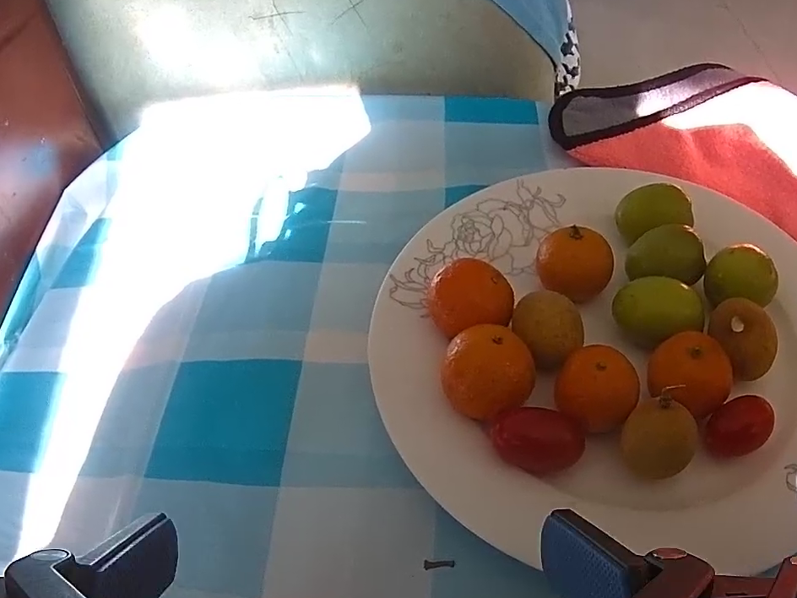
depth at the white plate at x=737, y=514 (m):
0.18
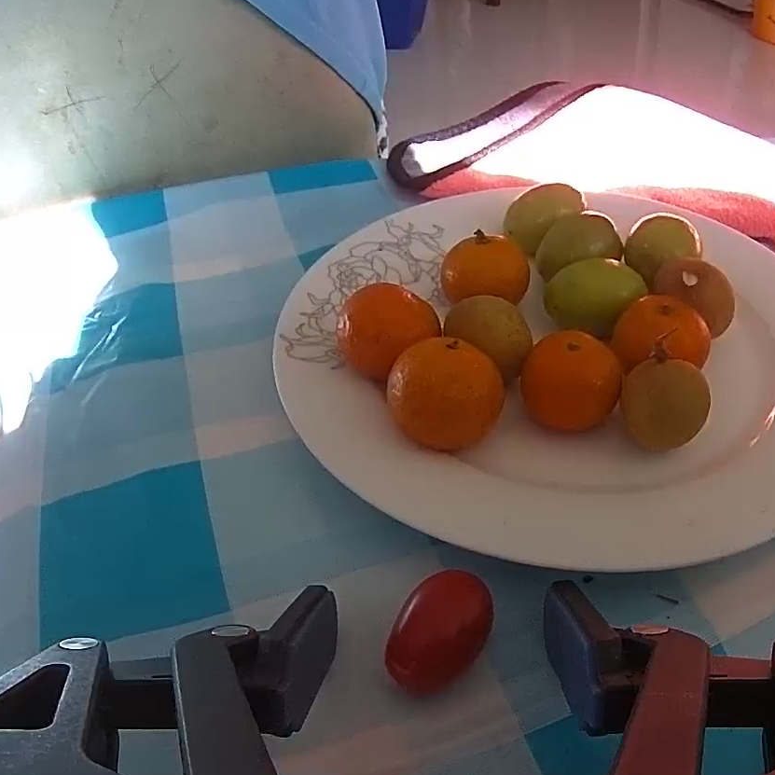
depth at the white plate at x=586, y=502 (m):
0.18
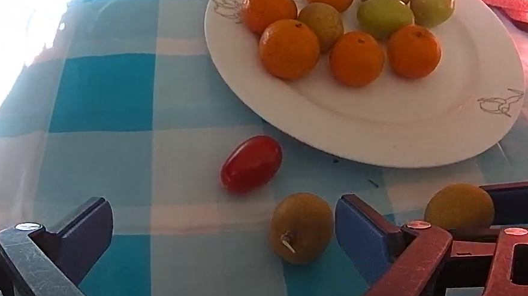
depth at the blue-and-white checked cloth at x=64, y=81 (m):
0.25
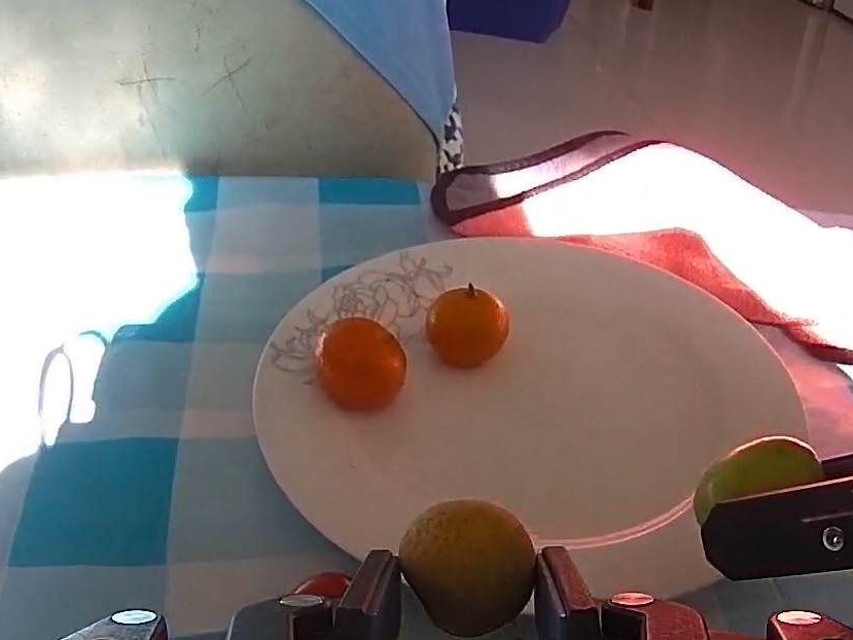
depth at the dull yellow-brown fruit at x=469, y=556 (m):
0.14
